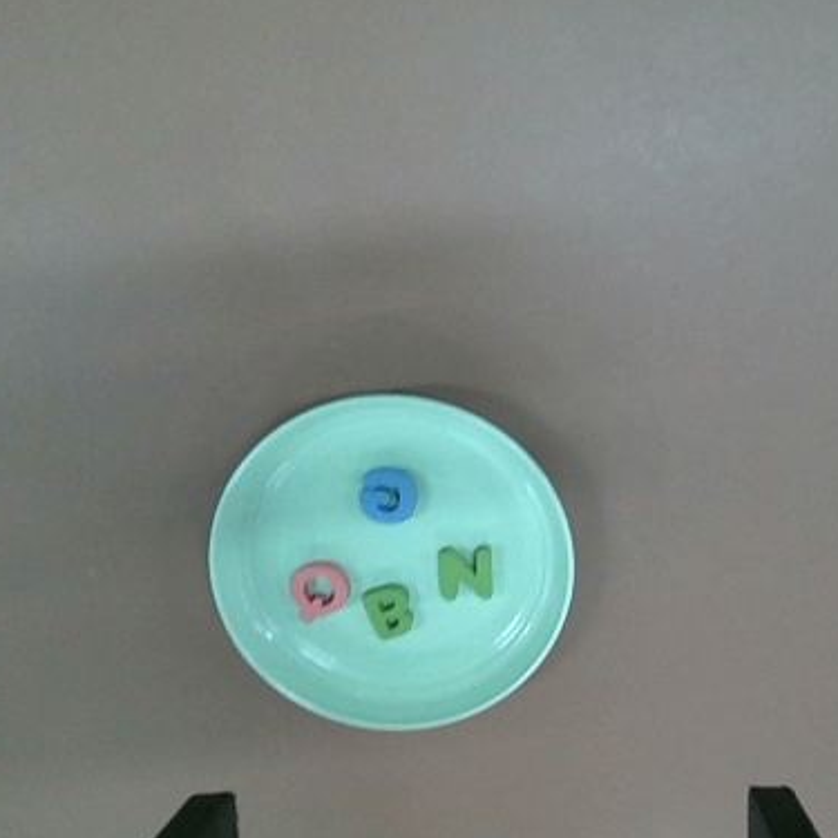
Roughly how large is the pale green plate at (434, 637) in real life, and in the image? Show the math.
Real size ≈ 19.8 cm
Edges: (211, 563), (573, 563)
Apparent size = 573 - 211 = 362 px
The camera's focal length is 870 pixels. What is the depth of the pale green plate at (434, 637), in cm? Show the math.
Distance from the camera = focal length * real size / apparent size = 870 * 19.8 / 362 = 47.6 cm
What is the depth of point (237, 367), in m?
0.461
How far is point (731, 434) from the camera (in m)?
0.481
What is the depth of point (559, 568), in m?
0.483
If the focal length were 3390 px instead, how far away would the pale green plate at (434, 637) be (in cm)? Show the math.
Distance from the camera = focal length * real size / apparent size = 3390 * 19.8 / 362 = 185.4 cm
